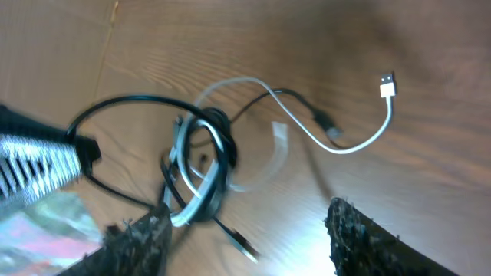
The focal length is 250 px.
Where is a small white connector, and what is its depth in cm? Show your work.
Location: (387, 83)
Edge pixels: (386, 73), (388, 95)
Span in the image = sqrt((388 - 386)^2 + (95 - 73)^2) = 22 px
Real span: about 2.6 cm
Depth = focal length * real span / span in the image = 250 * 2.6 / 22 = 29.5 cm
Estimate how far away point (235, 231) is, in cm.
38.9
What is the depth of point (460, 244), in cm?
22.2
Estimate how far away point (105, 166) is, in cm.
72.6
